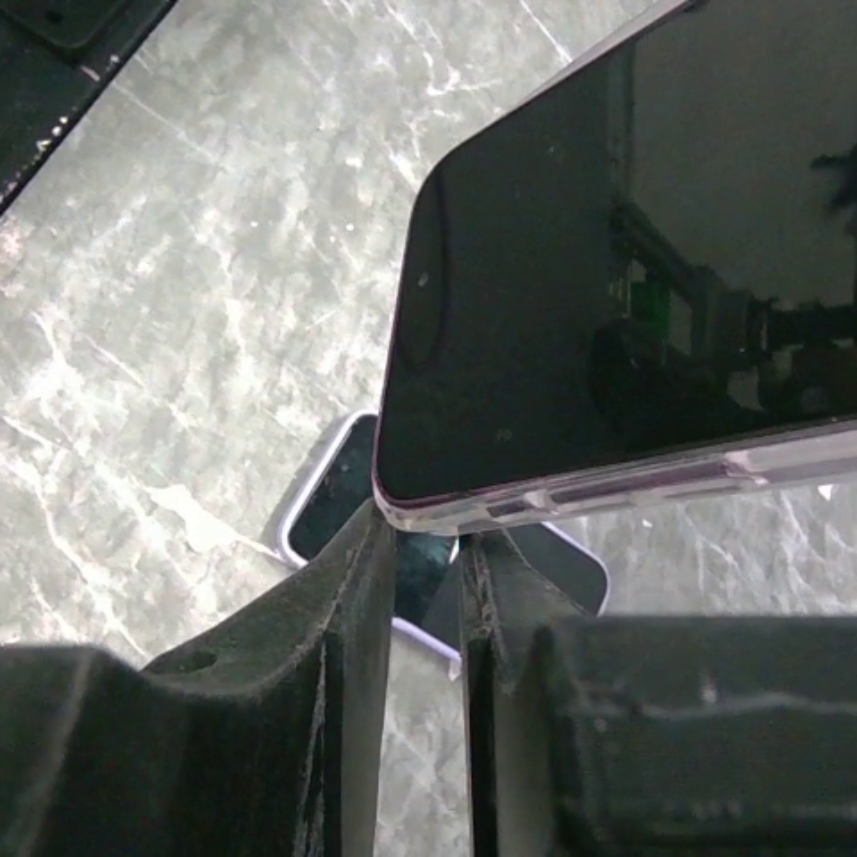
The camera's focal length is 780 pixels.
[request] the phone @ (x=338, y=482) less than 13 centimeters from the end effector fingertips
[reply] no
